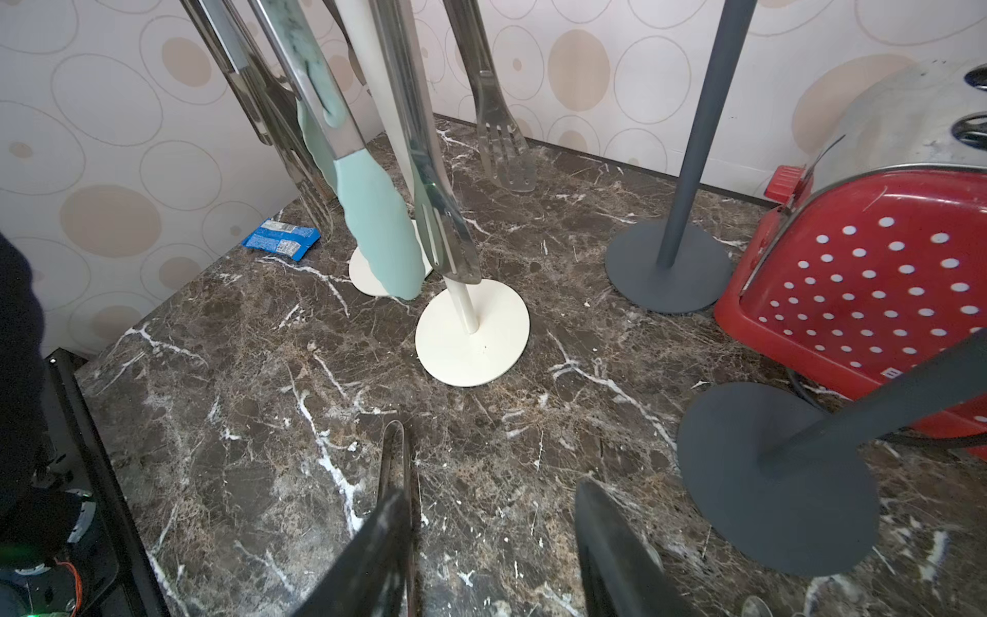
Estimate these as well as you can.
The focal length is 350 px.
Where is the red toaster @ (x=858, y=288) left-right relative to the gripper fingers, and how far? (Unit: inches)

Right by 10.1 inches

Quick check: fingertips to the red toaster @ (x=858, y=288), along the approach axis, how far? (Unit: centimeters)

16.2 centimeters

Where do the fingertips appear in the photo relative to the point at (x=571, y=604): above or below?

Above

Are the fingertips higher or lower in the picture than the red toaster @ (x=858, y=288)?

Lower

